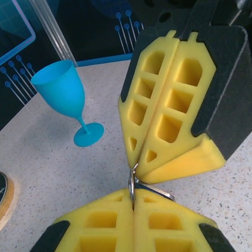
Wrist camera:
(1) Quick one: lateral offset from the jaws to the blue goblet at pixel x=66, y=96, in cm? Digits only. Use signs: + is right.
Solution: -12.3
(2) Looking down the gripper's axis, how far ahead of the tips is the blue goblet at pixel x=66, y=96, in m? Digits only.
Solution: 0.277
